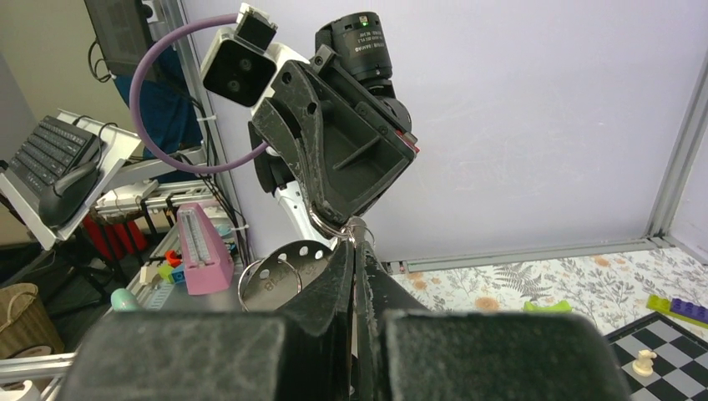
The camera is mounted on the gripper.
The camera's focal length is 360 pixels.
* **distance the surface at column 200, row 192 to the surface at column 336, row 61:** 115.1 centimeters
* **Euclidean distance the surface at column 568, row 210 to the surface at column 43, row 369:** 113.9 centimeters
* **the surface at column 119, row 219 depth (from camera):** 141.5 centimeters
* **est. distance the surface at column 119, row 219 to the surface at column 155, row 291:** 75.5 centimeters
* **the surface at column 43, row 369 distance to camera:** 65.1 centimeters
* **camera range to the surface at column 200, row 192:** 125.7 centimeters
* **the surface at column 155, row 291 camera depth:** 84.0 centimeters
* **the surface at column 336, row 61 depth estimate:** 23.8 centimeters
